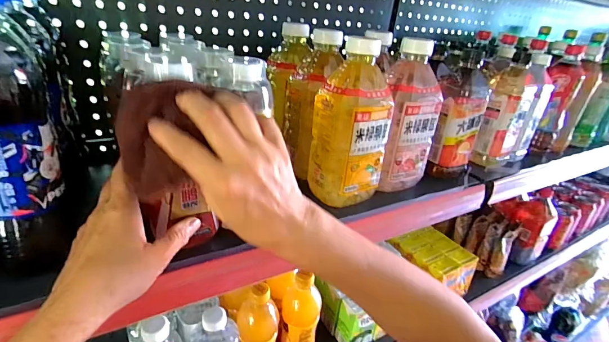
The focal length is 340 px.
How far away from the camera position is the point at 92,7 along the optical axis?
446mm

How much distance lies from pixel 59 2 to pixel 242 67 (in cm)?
28.3

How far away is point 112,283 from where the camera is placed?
0.255 m

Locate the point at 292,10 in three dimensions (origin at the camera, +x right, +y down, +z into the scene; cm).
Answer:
(-2.0, -27.1, 57.9)

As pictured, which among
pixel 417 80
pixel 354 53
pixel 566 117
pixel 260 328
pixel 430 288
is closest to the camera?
pixel 430 288

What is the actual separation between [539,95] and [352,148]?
439mm

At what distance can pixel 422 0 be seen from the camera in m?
0.717

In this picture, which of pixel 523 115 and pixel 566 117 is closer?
pixel 523 115

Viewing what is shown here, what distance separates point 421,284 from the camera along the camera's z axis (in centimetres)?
33.8

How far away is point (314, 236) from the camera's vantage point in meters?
0.302

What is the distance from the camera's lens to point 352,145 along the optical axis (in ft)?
1.346

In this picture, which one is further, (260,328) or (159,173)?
(260,328)

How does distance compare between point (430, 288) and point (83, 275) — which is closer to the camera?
point (83, 275)

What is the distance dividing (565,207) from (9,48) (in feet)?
4.629

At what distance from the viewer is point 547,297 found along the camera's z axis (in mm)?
1392

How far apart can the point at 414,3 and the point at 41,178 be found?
2.343 feet

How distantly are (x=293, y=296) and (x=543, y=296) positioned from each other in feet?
4.320

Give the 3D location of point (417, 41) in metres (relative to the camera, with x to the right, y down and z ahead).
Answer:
(0.145, -0.166, 0.439)

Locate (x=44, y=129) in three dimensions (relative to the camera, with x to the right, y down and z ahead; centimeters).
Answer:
(-20.9, -3.4, 27.5)

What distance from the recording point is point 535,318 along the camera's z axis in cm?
142.2

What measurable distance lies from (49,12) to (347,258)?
464mm

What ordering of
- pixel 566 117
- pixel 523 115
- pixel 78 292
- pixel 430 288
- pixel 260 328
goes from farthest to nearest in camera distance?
pixel 566 117
pixel 523 115
pixel 260 328
pixel 430 288
pixel 78 292

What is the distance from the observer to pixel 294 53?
1.702 ft
